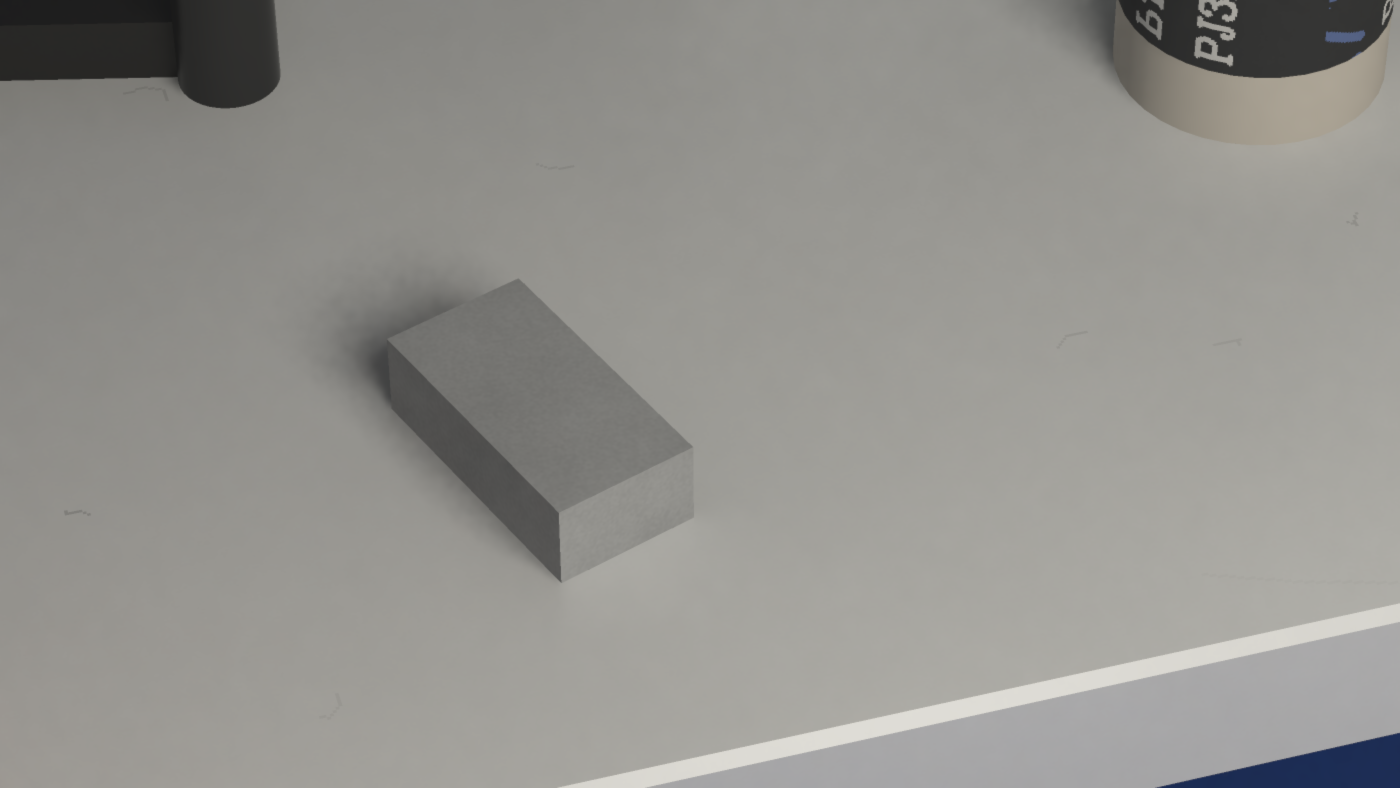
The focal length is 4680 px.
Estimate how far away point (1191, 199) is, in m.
0.801
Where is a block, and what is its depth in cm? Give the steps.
Location: (541, 429)
Endpoints: (474, 492), (606, 364)
Apparent size = sqrt((606 - 474)**2 + (492 - 364)**2) = 184 px
Physical size ~ 2.9 cm
Depth = focal length * physical size / apparent size = 4680 * 2.9 / 184 = 73.8 cm
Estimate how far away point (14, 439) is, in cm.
75.9
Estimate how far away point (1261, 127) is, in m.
0.809
